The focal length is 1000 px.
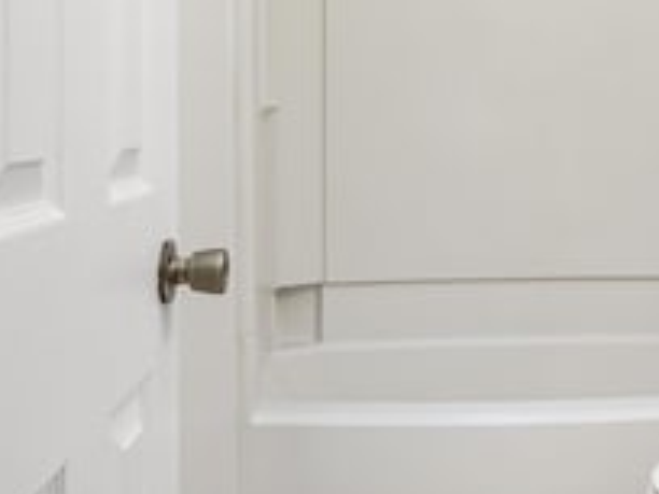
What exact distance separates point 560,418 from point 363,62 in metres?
1.24

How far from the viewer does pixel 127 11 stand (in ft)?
3.01

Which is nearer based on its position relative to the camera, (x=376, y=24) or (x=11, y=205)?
(x=11, y=205)

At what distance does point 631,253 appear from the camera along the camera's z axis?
9.89ft

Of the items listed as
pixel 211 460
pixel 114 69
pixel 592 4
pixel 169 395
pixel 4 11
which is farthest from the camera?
pixel 592 4

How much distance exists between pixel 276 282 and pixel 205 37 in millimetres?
1095

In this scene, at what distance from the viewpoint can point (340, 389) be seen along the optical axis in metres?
3.05

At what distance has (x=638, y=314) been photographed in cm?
305

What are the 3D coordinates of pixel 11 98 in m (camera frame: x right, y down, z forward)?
(-0.20, -0.10, 0.66)

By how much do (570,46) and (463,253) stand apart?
2.35 ft

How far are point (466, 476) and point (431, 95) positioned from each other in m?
1.18

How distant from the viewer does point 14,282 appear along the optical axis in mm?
662

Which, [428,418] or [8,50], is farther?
[428,418]

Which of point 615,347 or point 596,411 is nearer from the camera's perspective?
point 596,411

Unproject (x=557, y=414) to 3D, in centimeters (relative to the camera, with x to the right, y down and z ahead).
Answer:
(54, 39, 236)

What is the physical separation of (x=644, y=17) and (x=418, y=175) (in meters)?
0.85

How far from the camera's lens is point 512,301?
122 inches

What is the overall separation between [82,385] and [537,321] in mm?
2435

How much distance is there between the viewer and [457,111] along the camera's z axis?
3.02 meters

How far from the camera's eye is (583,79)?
9.76 ft

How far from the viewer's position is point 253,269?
257 centimetres

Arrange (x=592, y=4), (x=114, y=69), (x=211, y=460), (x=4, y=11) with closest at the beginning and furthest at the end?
(x=4, y=11) → (x=114, y=69) → (x=211, y=460) → (x=592, y=4)

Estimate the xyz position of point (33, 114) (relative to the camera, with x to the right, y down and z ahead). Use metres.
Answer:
(-0.19, -0.09, 0.70)
